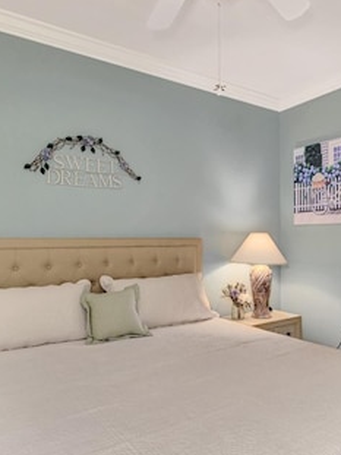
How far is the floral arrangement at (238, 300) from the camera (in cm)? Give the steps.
Opposite edges: (229, 283), (243, 318)
True size ≈ 33.0 cm
Size in the image = √((243 − 229)² + (318 − 283)²) = 38 px
Focal length ≈ 390 px
Depth = focal length × true size / size in the image = 390 × 33.0 / 38 = 338.7 cm
